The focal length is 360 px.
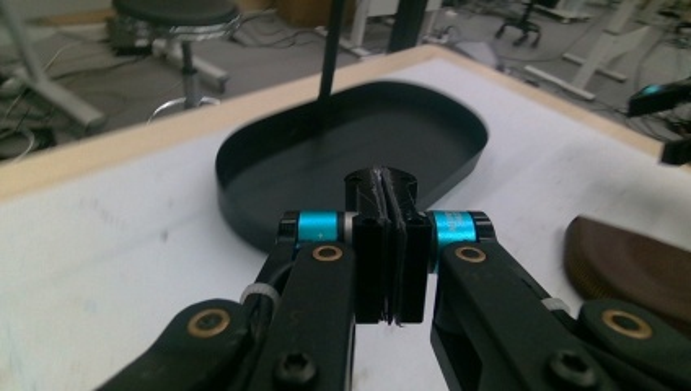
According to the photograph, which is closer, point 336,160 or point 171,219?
point 171,219

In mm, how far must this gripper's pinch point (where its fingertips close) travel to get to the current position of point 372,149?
253

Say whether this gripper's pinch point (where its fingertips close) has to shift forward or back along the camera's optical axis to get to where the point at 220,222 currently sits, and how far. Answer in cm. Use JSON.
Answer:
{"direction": "forward", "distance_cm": 14.6}

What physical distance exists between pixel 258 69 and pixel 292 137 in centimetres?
167.4

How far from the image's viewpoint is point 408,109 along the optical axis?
0.430 metres

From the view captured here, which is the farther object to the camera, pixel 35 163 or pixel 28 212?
pixel 35 163

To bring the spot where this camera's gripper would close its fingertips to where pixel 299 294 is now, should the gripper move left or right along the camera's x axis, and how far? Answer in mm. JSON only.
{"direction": "left", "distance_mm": 18}

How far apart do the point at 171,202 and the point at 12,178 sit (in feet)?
0.378

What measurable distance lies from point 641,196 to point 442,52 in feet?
1.368

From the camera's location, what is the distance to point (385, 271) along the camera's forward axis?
89 mm

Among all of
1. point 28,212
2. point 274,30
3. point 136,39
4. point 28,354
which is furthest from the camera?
point 274,30

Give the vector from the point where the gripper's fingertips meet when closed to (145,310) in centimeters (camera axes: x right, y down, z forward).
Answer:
(-12.5, 5.9, 8.9)

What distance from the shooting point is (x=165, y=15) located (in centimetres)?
84.5

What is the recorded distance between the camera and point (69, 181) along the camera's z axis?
26.4 cm

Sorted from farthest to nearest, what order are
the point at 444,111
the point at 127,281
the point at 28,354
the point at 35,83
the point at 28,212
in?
the point at 35,83
the point at 444,111
the point at 28,212
the point at 127,281
the point at 28,354

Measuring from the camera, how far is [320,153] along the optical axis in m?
0.338

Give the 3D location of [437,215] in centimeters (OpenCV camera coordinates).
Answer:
(2.4, 0.5, 9.3)

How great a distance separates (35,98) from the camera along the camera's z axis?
1.335 m

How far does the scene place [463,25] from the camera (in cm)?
318.4

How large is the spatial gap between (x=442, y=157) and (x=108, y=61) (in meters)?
1.842

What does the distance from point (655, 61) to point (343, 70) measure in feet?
12.421

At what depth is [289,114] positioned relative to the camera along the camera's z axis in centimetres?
32.9

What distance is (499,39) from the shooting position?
9.938ft

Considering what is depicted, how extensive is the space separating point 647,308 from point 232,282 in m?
0.272

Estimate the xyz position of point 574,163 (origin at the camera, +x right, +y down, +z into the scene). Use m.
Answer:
(0.265, -0.037, 0.408)

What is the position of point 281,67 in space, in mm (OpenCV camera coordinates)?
(-349, -691, 1903)

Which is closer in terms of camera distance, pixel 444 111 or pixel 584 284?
pixel 584 284
